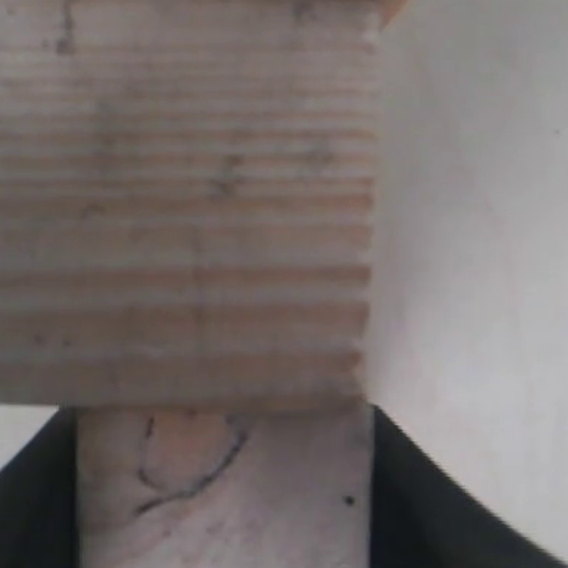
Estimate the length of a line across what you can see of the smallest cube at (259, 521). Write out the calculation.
True size ≈ 3.8 cm
Endpoints: (78, 521), (368, 521)
Apparent size = 368 - 78 = 290 px
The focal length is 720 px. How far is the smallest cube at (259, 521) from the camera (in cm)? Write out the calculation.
Distance from the camera = focal length × true size / apparent size = 720 × 3.8 / 290 = 9.4 cm
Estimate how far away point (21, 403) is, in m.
0.086
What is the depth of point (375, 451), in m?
0.097
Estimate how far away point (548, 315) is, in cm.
13.4
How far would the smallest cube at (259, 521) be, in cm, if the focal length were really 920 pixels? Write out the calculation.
Distance from the camera = focal length × true size / apparent size = 920 × 3.8 / 290 = 12.1 cm
